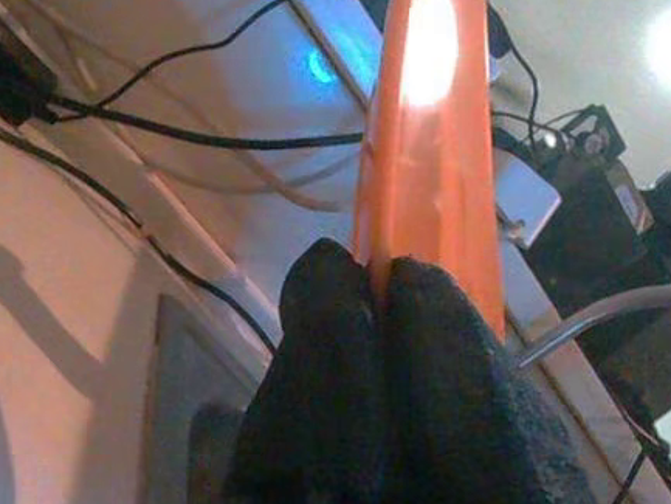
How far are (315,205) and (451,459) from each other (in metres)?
0.471

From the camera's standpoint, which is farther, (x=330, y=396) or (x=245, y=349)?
(x=245, y=349)

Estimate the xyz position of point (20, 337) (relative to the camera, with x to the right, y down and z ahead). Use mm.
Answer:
(-137, 37, 266)

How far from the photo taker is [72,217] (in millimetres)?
397

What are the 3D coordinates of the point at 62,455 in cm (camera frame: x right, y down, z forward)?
(-10.7, 8.0, 24.1)

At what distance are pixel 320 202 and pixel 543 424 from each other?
18.30 inches

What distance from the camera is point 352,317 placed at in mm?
71

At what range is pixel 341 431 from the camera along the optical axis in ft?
0.198

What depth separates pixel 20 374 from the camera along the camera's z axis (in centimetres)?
25.0

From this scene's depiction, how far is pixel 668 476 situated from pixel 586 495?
2.435 ft

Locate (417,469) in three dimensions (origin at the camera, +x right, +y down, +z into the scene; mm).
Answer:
(8, 22, 62)

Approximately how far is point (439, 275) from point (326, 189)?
43.9 cm

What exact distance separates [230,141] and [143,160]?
0.098 meters

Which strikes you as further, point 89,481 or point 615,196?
point 615,196

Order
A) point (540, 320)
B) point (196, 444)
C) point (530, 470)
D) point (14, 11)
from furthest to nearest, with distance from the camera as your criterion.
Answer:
1. point (540, 320)
2. point (14, 11)
3. point (196, 444)
4. point (530, 470)

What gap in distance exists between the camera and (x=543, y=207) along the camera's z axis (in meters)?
0.529

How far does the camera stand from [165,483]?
29.4 cm

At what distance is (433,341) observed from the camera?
7.3 cm

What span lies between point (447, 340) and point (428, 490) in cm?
1.7

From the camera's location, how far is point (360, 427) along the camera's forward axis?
0.061 meters

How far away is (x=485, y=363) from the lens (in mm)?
69

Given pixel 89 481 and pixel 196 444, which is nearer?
pixel 89 481

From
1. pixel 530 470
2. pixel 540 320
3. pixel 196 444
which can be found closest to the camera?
pixel 530 470
